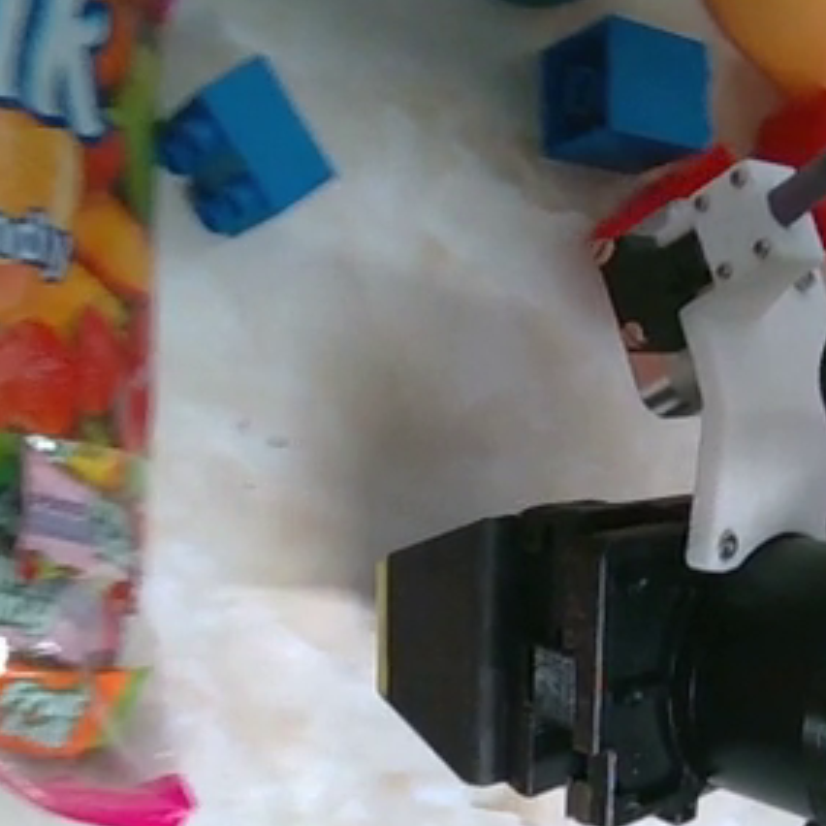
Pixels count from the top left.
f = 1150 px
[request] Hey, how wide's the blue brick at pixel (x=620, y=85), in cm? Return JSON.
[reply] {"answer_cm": 4.9}
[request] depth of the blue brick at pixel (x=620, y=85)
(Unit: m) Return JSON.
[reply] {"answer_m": 0.318}
